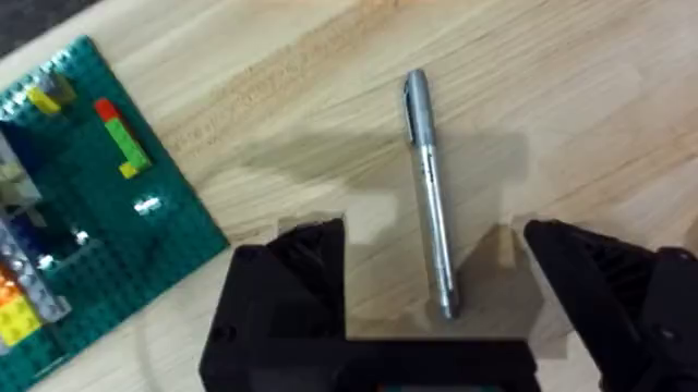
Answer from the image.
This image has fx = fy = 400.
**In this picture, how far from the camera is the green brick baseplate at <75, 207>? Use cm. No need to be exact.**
Maybe 23 cm.

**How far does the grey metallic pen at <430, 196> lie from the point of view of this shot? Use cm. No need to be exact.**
The camera is 22 cm from the grey metallic pen at <430, 196>.

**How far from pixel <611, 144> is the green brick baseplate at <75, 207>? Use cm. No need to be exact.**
It comes to 31 cm.

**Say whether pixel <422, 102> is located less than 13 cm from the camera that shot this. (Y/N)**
N.

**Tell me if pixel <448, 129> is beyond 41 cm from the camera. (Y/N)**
N.

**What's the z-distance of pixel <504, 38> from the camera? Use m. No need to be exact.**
The camera is 0.24 m from pixel <504, 38>.

